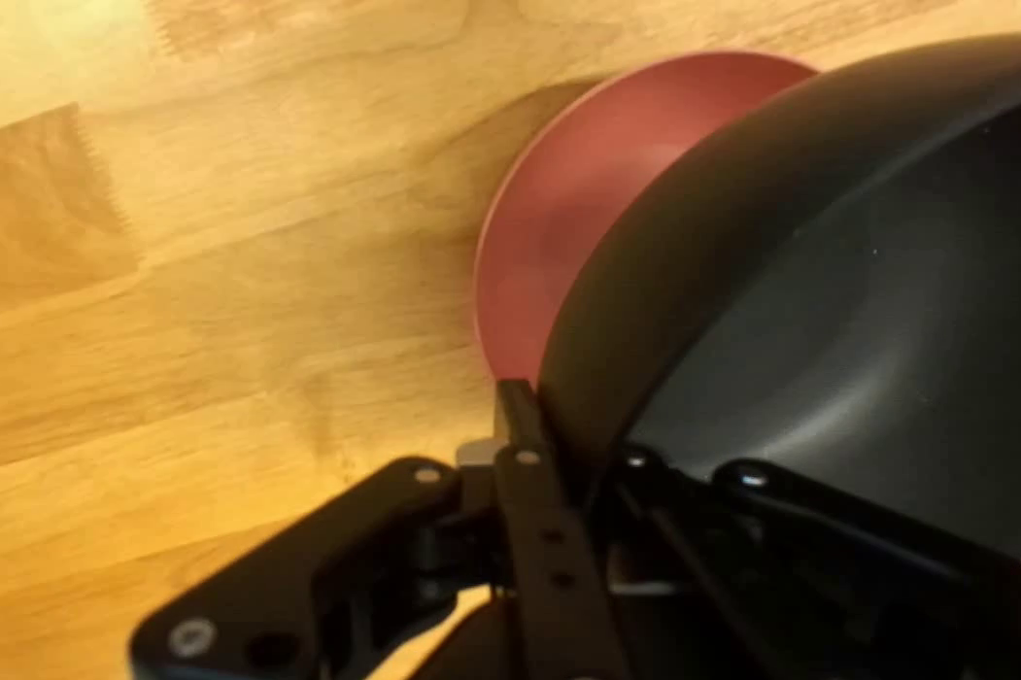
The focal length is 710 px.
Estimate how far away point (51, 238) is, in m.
0.334
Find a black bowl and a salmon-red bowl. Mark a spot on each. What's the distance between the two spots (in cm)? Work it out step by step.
Black bowl: pixel (862, 329), depth ≈ 19.9 cm
Salmon-red bowl: pixel (561, 210), depth ≈ 32.5 cm
Gap in the image plane ≈ 8.1 cm
Depth gap = 32.5 - 19.9 = 12.6 cm
Straight-line distance = √(gap in the image plane² + depth gap²) = √(8.1² + 12.6²) = 15.0 cm
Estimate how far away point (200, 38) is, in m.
0.301
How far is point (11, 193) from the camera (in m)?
0.325
